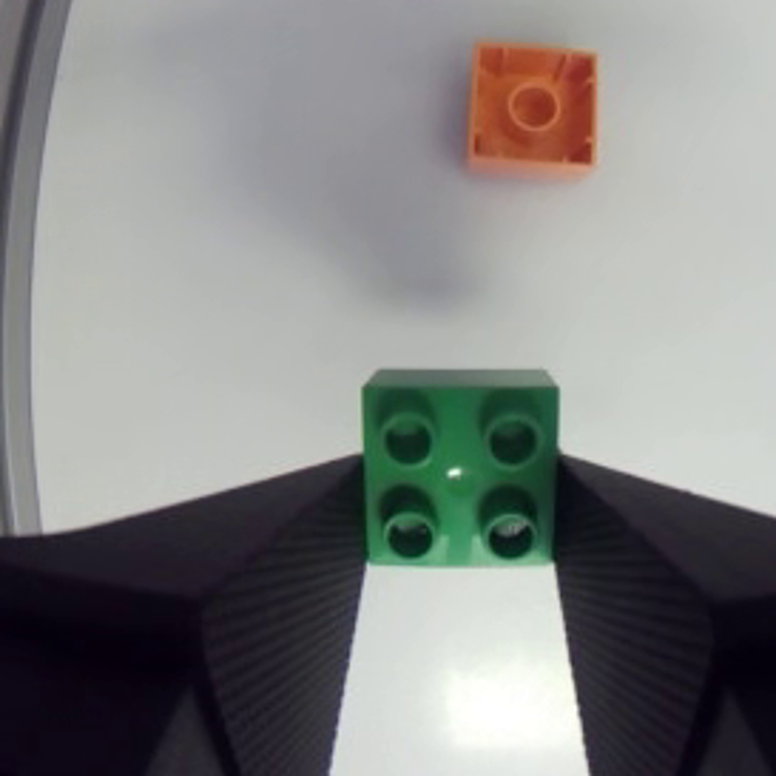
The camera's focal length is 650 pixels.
Operator: What distance separates the orange brick seen at (530, 112) from the camera? In mm, please.
Robot: 158
Operator: Measure the width of the orange brick seen at (530, 112) from the image. In mm, please.
Robot: 32
Operator: Please determine how far apart the orange brick seen at (530, 112) and the green brick seen at (459, 467) are. In mm, please.
Robot: 97
